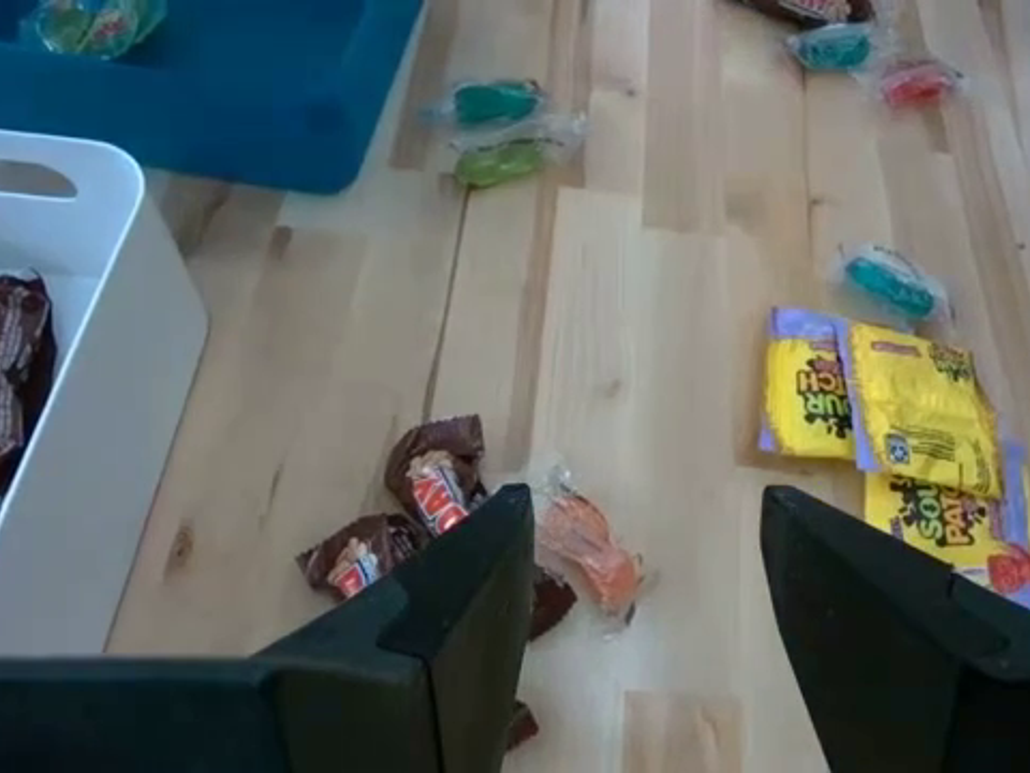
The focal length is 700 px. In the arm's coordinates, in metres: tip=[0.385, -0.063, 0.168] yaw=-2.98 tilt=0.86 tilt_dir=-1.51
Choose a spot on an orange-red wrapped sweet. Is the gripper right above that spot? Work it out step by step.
Orange-red wrapped sweet: at (586, 557)
Spot straight below the gripper: (562, 662)
Offset right in the picture ≈ 0.008 m
Offset up in the picture ≈ 0.036 m
Picture right, in the arm's axes = (cos(yaw), sin(yaw)) = (cos(-2.98), sin(-2.98)) = (-0.987, -0.161)
Picture up, in the arm's axes = (-sin(yaw), cos(yaw)) = (0.161, -0.987)
Move = offset right × picture right + offset up × picture up = 0.008 × (-0.987, -0.161) + 0.036 × (0.161, -0.987) = (-0.002, -0.037) m
Target = tip + move = (0.385, -0.063) + (-0.002, -0.037) = (0.383, -0.100) m
Distance to move = √((-0.002)² + (-0.037)²) = 0.037 m
Lined up (within 0.02 m)? 0.037 ≥ 0.02, so no
